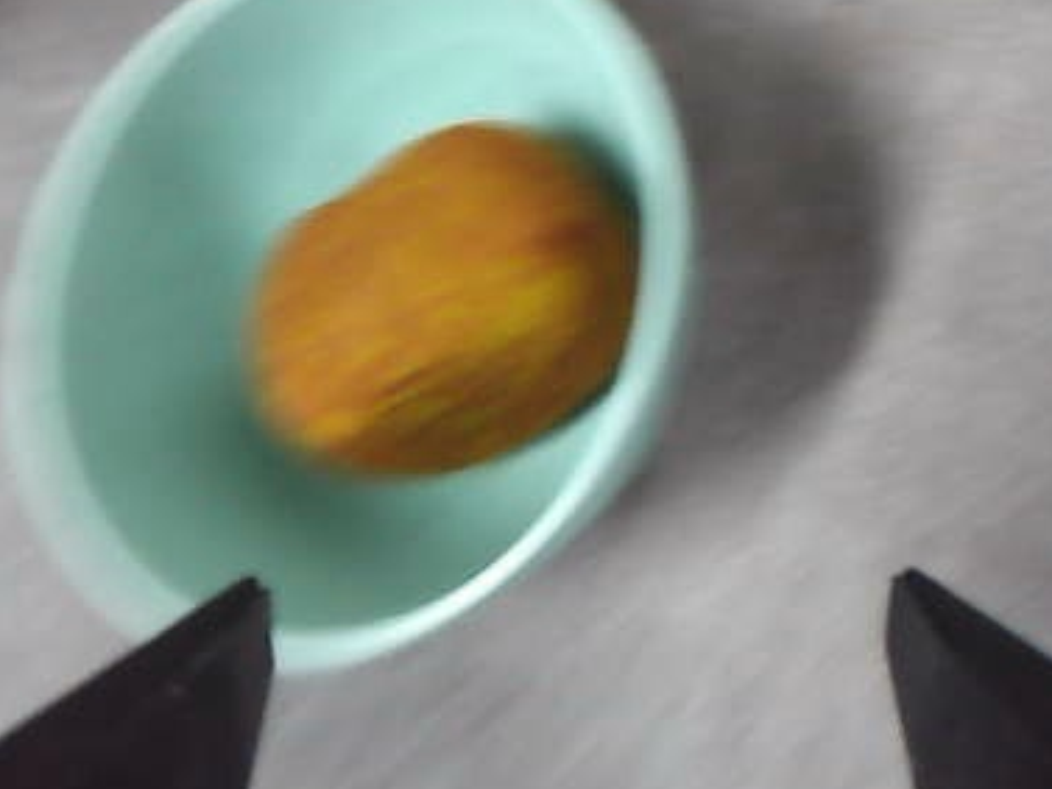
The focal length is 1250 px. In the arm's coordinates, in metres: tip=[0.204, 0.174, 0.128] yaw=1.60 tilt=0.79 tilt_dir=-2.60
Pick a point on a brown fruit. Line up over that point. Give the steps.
Brown fruit: at (445, 310)
Spot straight below the gripper: (844, 652)
Gap right in the image ≈ -0.051 m
Gap up in the image ≈ 0.053 m
Image right, in the arm's axes = (cos(yaw), sin(yaw)) = (cos(1.60), sin(1.60)) = (-0.029, 1.000)
Image up, in the arm's axes = (-sin(yaw), cos(yaw)) = (-1.000, -0.029)
Move = gap right × image right + gap up × image up = -0.051 × (-0.029, 1.000) + 0.053 × (-1.000, -0.029) = (-0.052, -0.053) m
New position = tip + move = (0.204, 0.174) + (-0.052, -0.053) = (0.152, 0.121) m
Distance to move = √((-0.052)² + (-0.053)²) = 0.074 m
Lined up before the move (within 0.02 m)? 0.074 ≥ 0.02, so no
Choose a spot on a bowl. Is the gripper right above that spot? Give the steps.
Bowl: at (358, 40)
Spot straight below the gripper: (844, 652)
Gap right in the image ≈ -0.078 m
Gap up in the image ≈ 0.112 m
Image right, in the arm's axes = (cos(yaw), sin(yaw)) = (cos(1.60), sin(1.60)) = (-0.029, 1.000)
Image up, in the arm's axes = (-sin(yaw), cos(yaw)) = (-1.000, -0.029)
Move = gap right × image right + gap up × image up = -0.078 × (-0.029, 1.000) + 0.112 × (-1.000, -0.029) = (-0.110, -0.081) m
New position = tip + move = (0.204, 0.174) + (-0.110, -0.081) = (0.094, 0.093) m
Distance to move = √((-0.110)² + (-0.081)²) = 0.137 m
Lined up (within 0.02 m)? 0.137 ≥ 0.02, so no
